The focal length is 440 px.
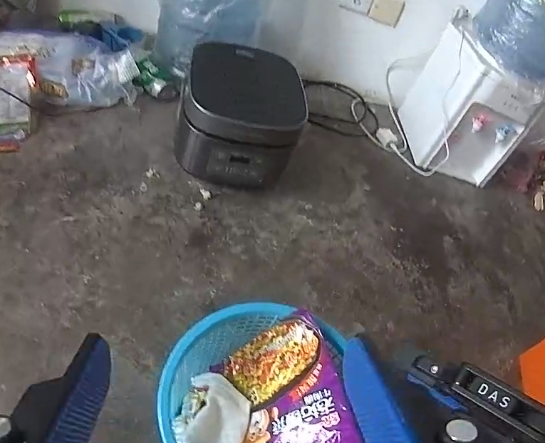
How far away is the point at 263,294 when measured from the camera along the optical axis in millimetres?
792

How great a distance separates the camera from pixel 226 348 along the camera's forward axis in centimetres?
53.9

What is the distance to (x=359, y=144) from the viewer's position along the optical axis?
3.865 ft

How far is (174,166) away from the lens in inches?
35.99

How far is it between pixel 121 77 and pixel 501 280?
3.532ft

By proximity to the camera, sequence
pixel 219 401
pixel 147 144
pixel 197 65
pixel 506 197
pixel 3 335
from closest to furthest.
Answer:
1. pixel 219 401
2. pixel 3 335
3. pixel 197 65
4. pixel 147 144
5. pixel 506 197

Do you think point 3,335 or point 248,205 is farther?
point 248,205

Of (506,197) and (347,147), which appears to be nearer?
(347,147)

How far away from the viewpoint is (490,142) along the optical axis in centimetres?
114.3

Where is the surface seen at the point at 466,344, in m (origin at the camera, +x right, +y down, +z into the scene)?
(0.435, 0.264, 0.878)

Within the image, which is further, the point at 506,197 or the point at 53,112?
the point at 506,197

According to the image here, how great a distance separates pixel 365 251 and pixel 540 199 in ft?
2.881

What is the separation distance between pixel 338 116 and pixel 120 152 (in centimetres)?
62.9

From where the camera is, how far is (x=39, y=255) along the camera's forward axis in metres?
0.689

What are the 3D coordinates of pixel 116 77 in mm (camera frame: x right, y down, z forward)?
(-355, -340, 938)

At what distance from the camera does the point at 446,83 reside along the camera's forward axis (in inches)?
43.41

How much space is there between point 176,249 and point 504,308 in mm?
808

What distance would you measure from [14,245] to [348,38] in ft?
3.405

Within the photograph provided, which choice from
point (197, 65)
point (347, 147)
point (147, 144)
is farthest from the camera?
point (347, 147)

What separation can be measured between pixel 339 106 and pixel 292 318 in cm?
87.9

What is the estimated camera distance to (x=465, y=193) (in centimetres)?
121.6

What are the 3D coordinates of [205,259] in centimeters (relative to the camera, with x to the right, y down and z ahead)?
(-12.2, 7.0, 79.8)

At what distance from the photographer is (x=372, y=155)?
1163 millimetres
